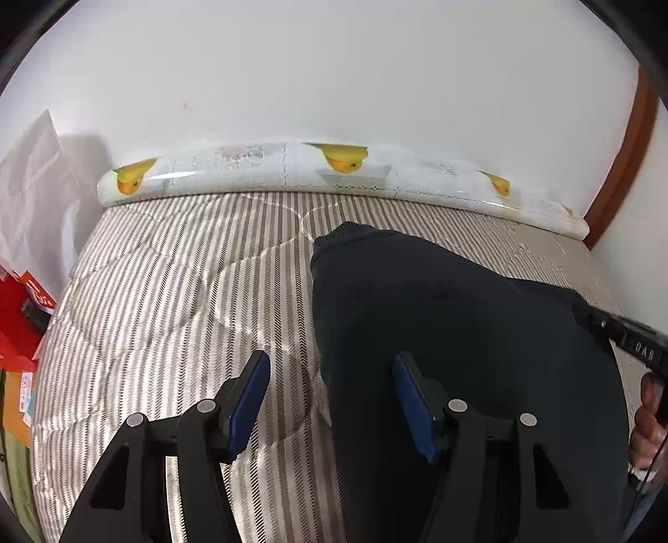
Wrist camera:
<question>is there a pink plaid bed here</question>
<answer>no</answer>
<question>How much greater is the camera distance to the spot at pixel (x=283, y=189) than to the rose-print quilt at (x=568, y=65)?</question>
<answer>not visible</answer>
<question>Give a pixel on a striped quilted bed, and its distance along the optical axis in mm.</question>
<answer>(x=175, y=284), 176mm</answer>
